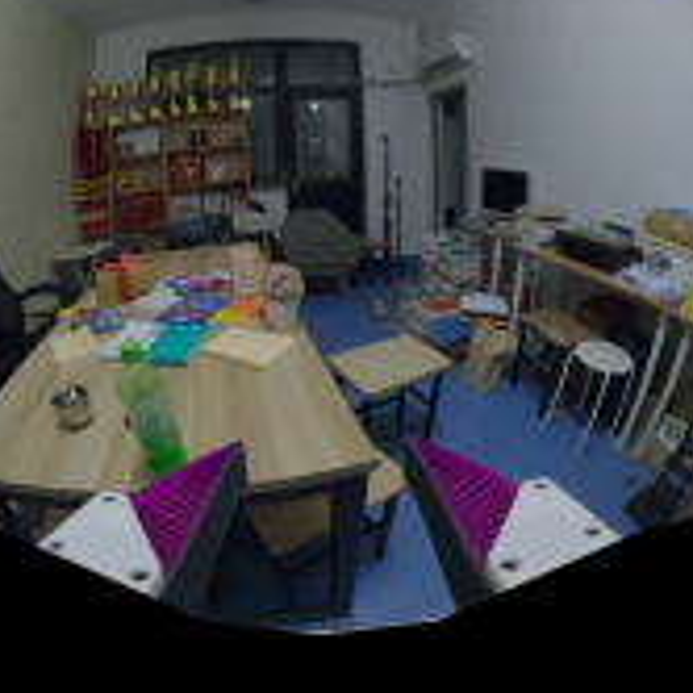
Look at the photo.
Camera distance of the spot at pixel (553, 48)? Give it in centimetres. 133.6 cm
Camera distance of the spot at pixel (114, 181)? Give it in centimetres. 242.2 cm
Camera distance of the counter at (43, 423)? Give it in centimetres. 49.8 cm
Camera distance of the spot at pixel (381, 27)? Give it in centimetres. 260.9 cm
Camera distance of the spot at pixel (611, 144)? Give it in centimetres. 129.2 cm
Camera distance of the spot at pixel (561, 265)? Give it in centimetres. 153.7 cm
